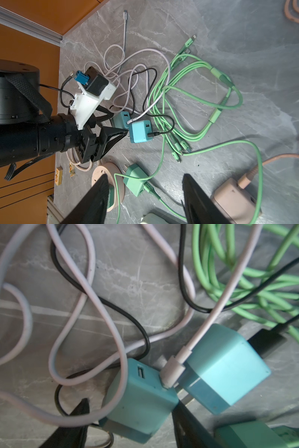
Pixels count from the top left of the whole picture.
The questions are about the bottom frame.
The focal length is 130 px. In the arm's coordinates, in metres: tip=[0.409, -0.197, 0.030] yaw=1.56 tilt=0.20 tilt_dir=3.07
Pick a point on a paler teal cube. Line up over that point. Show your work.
Paler teal cube: pixel (228, 367)
Spot straight below the gripper: (129, 406)
Gap right in the image ≈ 0.059 m
Gap up in the image ≈ 0.037 m
Image right, in the arm's axes = (cos(yaw), sin(yaw)) = (cos(1.56), sin(1.56)) = (0.011, 1.000)
Image up, in the arm's axes = (-sin(yaw), cos(yaw)) = (-1.000, 0.011)
Move = gap right × image right + gap up × image up = 0.059 × (0.011, 1.000) + 0.037 × (-1.000, 0.011) = (-0.036, 0.059) m
Goal = tip + move = (0.409, -0.197) + (-0.036, 0.059) = (0.373, -0.138) m
Length of the move = √((-0.036)² + 0.059²) = 0.069 m
Lined up before the move (within 0.02 m)? 0.069 ≥ 0.02, so no
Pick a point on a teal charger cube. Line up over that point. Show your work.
Teal charger cube: pixel (142, 394)
Spot straight below the gripper: (129, 406)
Gap right in the image ≈ 0.008 m
Gap up in the image ≈ 0.021 m
Image right, in the arm's axes = (cos(yaw), sin(yaw)) = (cos(1.56), sin(1.56)) = (0.011, 1.000)
Image up, in the arm's axes = (-sin(yaw), cos(yaw)) = (-1.000, 0.011)
Move = gap right × image right + gap up × image up = 0.008 × (0.011, 1.000) + 0.021 × (-1.000, 0.011) = (-0.021, 0.008) m
Goal = tip + move = (0.409, -0.197) + (-0.021, 0.008) = (0.388, -0.189) m
Length of the move = √((-0.021)² + 0.008²) = 0.022 m
Lined up before the move (within 0.02 m)? 0.022 ≥ 0.02, so no
